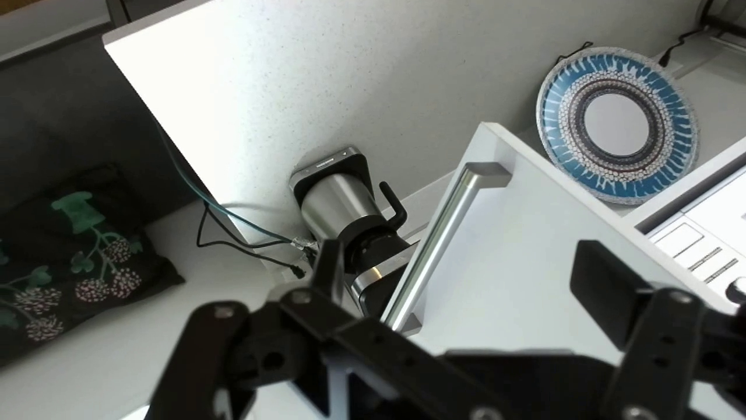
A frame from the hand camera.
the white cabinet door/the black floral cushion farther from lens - The black floral cushion.
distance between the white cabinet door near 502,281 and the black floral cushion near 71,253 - 1071 mm.
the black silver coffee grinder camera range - 891 mm.
